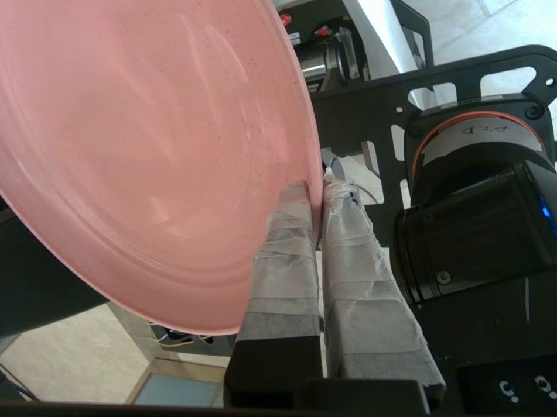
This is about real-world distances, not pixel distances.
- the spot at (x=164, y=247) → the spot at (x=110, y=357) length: 310.7 centimetres
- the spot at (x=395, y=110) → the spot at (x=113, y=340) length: 289.4 centimetres
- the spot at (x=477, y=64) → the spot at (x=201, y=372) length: 251.0 centimetres
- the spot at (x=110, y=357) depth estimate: 285.3 centimetres
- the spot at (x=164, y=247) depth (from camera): 21.9 centimetres
